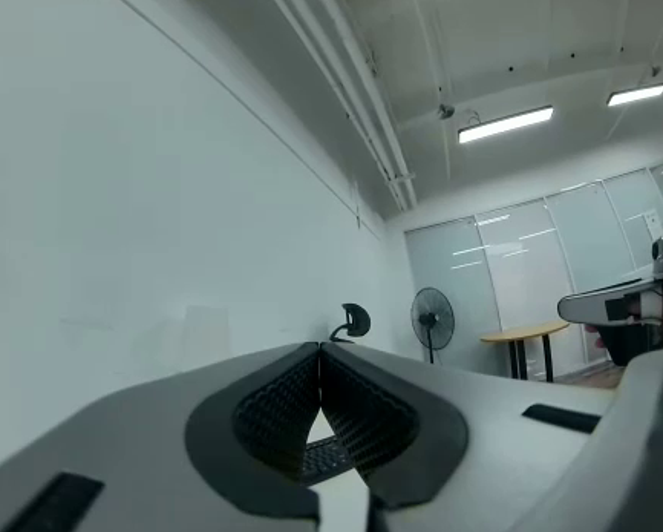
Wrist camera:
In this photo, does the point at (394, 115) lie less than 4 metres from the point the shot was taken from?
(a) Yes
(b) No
(a) Yes

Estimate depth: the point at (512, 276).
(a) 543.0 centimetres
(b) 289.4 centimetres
(b) 289.4 centimetres

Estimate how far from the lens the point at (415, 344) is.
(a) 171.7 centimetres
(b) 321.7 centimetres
(b) 321.7 centimetres

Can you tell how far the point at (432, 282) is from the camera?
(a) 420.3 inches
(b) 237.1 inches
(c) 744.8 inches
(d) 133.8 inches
(d) 133.8 inches

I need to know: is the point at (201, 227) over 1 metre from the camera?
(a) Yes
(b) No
(b) No

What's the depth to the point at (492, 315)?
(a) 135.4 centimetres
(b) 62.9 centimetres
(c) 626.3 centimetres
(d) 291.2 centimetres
(d) 291.2 centimetres

